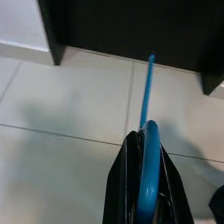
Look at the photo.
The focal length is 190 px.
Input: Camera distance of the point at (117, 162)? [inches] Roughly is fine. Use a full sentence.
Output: The distance from the camera to the point at (117, 162) is 3 in.
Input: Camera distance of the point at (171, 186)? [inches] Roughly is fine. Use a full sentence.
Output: The distance from the camera to the point at (171, 186) is 3 in.
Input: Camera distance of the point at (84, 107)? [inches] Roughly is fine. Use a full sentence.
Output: The distance from the camera to the point at (84, 107) is 35 in.
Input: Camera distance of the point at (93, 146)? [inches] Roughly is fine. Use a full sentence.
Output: The distance from the camera to the point at (93, 146) is 32 in.
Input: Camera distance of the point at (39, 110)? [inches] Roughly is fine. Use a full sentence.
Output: The distance from the camera to the point at (39, 110) is 34 in.
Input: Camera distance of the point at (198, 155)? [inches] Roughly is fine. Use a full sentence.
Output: The distance from the camera to the point at (198, 155) is 33 in.
